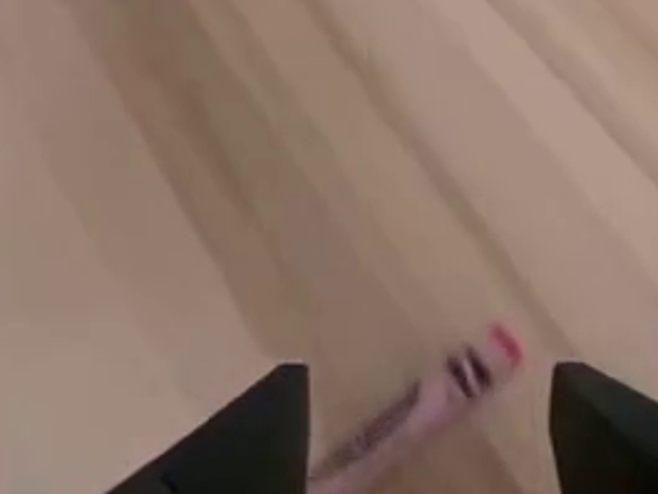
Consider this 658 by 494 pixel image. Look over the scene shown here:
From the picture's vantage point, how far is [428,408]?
0.159 m

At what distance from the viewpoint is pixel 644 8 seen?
181 mm

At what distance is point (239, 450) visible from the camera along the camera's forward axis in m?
0.077

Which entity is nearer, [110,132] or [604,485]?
[604,485]

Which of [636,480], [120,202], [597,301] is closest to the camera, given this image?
[636,480]

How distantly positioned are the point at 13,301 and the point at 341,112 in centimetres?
8.3

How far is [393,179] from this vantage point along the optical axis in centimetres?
17.6

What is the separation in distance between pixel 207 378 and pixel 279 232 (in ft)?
0.113

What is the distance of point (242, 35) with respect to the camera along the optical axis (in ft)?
0.629

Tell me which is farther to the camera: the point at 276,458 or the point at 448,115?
the point at 448,115

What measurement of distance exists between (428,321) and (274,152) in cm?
5.1

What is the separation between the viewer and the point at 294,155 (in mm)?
180

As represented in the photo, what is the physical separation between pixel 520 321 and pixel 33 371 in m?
0.102

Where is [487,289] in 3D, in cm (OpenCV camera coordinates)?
(3.3, 0.9, 16.5)

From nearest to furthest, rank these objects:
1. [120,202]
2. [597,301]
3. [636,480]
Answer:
1. [636,480]
2. [597,301]
3. [120,202]

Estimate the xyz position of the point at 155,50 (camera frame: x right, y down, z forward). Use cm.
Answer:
(-4.1, -4.7, 19.3)

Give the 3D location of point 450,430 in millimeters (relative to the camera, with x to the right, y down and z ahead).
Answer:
(24, 36, 158)

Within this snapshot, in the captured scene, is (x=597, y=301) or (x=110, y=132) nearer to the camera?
(x=597, y=301)

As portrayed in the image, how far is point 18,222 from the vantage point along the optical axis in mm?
184

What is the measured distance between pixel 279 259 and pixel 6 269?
0.201 ft

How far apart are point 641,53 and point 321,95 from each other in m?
0.072

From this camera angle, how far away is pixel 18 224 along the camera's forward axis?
0.602 ft

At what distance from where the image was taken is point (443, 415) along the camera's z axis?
159 mm
